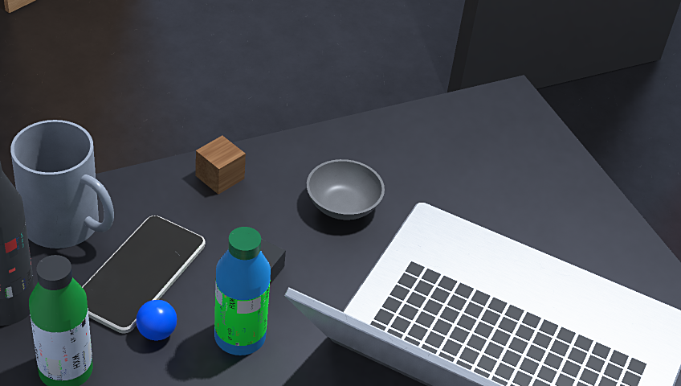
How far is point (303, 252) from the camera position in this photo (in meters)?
1.288

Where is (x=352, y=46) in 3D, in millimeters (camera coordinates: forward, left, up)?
(2696, -26, 330)

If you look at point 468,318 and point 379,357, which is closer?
point 379,357

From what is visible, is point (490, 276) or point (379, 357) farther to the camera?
point (490, 276)

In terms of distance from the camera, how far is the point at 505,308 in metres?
1.241

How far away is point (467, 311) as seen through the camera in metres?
1.232

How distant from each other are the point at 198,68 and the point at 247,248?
1548 mm

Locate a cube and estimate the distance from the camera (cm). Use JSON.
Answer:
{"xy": [220, 164], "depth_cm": 131.6}

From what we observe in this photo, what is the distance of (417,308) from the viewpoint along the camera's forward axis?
1230 millimetres

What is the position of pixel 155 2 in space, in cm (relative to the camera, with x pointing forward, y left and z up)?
(274.8, 42.5, 43.8)

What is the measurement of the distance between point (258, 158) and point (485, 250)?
11.27 inches

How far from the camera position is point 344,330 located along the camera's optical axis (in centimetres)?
105.6

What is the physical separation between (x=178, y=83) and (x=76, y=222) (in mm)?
1335

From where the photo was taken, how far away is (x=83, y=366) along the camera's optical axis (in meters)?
1.125

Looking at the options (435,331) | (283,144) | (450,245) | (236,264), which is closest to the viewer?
(236,264)

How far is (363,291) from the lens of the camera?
1.240 meters

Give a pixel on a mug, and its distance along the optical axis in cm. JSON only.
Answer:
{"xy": [60, 194], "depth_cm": 120.7}

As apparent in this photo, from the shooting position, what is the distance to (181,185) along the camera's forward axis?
1.343 meters

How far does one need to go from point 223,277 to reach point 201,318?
4.36 inches
